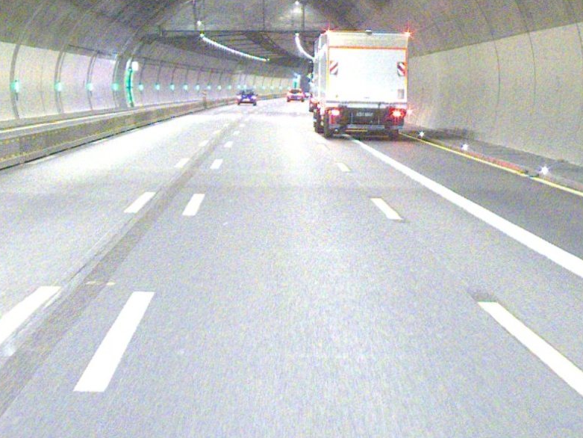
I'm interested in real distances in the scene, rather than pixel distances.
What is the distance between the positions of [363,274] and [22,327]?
239 inches

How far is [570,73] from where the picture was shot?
6184 cm

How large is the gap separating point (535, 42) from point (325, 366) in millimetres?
54818

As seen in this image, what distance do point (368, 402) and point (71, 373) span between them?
180cm

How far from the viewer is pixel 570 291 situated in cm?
2050

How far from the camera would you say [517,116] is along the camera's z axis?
73.9 m

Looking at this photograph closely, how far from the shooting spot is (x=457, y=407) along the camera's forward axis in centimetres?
1268

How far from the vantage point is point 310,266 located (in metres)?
22.5

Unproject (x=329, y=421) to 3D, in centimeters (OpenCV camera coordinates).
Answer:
(18, 95, 1211)

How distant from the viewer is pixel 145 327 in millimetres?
16402

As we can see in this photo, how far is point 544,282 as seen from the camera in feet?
71.2

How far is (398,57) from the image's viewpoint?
7870 cm

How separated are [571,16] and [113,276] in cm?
3940

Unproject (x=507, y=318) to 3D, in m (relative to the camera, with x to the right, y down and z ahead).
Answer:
(1.51, 0.69, 17.89)

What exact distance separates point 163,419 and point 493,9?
6619 centimetres

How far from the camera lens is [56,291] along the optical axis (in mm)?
18730

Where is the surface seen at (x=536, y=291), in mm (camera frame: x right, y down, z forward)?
(1946, 569, 20352)
